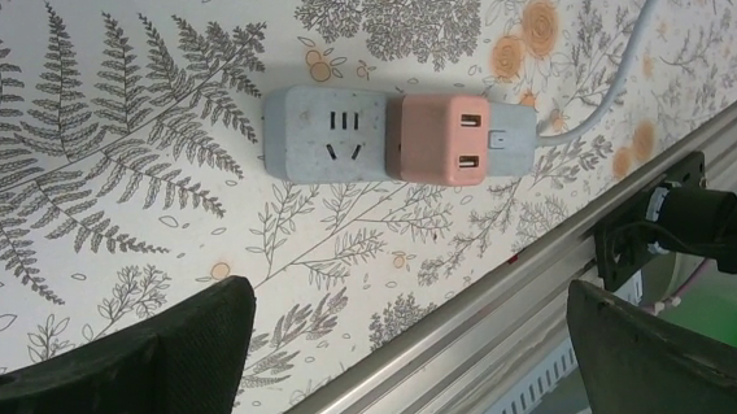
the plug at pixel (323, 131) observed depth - 9.1 inches
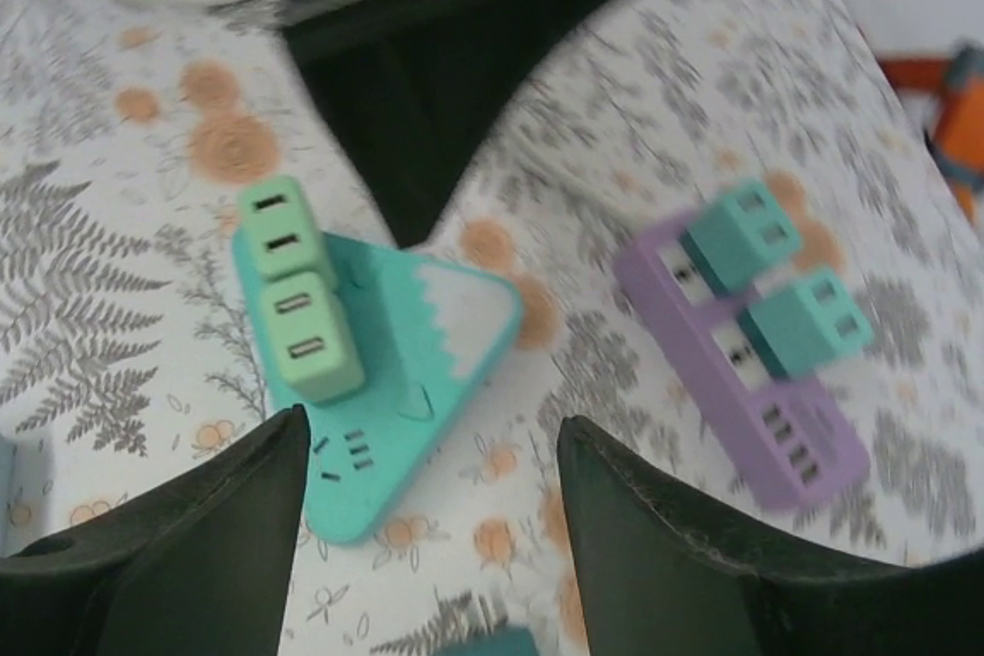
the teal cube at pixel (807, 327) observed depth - 11.7 inches
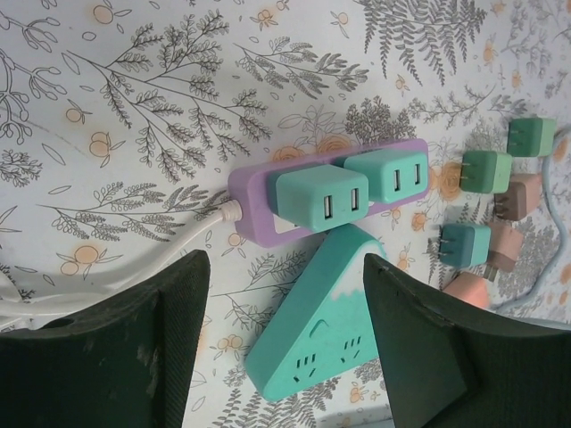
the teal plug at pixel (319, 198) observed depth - 6.9 inches
